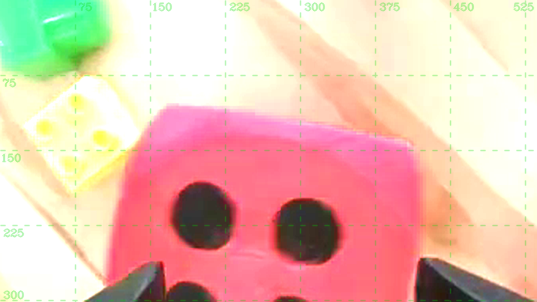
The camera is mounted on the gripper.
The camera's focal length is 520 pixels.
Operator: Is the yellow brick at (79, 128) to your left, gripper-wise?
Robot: yes
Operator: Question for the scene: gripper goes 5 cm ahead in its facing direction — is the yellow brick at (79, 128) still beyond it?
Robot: yes
